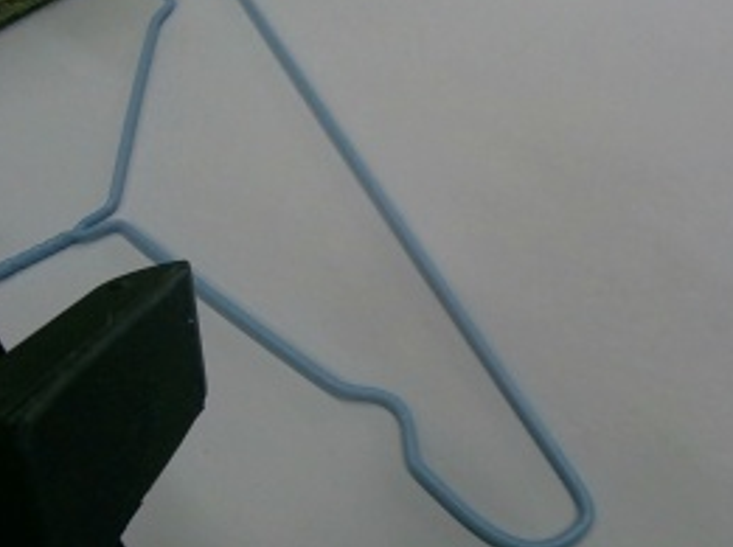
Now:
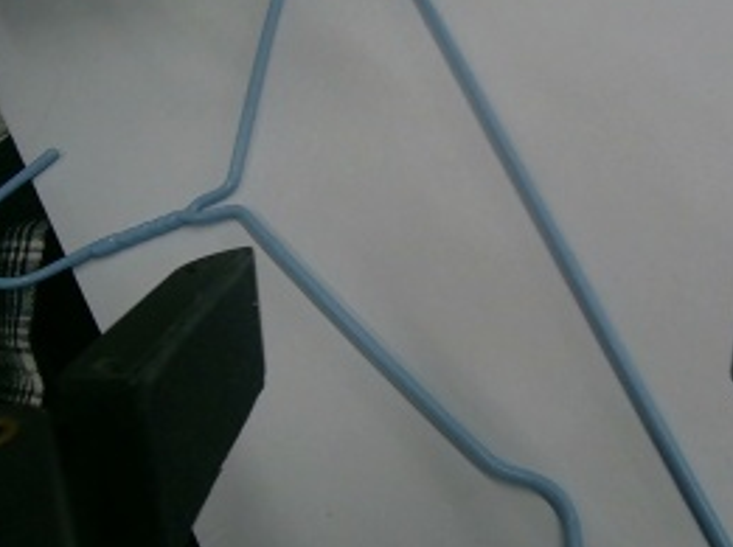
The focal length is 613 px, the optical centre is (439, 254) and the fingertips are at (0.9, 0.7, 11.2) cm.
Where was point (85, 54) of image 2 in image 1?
out of view
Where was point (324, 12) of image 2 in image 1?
[189, 59]
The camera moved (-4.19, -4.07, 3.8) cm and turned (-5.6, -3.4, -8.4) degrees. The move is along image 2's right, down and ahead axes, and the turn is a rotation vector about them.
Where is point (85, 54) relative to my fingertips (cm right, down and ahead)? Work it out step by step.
Match in image 1: out of view, so can't triangulate
Depth by eye ~ 26.7 cm
Right of the camera ~ -15.6 cm
Down from the camera ~ -8.8 cm
From the fingertips = (right, down, depth) - fingertips = (-15.6, -8.8, 26.7) - (0.9, 0.7, 11.2) = (-16.5, -9.5, 15.5) cm
Would closing now pinch that exact spot? no
